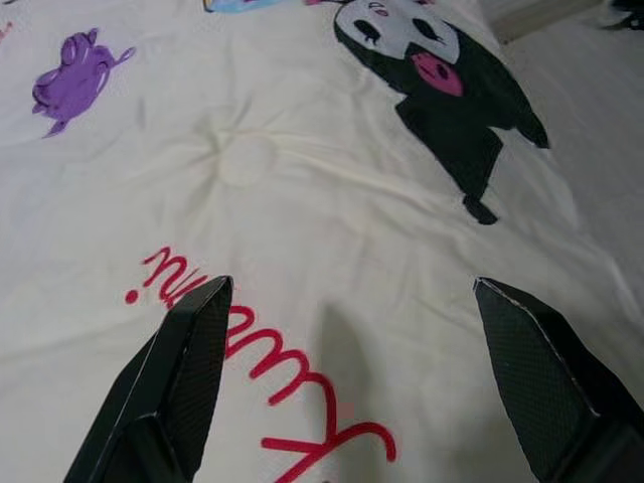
Work out how far the spot at (218, 222) is from the spot at (537, 57). I need it in mm.

roughly 949 mm

Work out how far the spot at (541, 234) is from the spot at (408, 415). I need it in mm.

roughly 105 mm

Work out how far the spot at (298, 52) is from the spot at (218, 213). I need it in mm.

roughly 118 mm

Estimate the distance from the camera to the spot at (541, 234). I need it in mm.

181 mm or so.

I'm trying to tell which is farther from the camera, the spot at (298, 52) or the spot at (94, 312).

The farther one is the spot at (298, 52).

For this image, determine the depth of the spot at (408, 415). I need it in mm.

Looks like 128 mm.

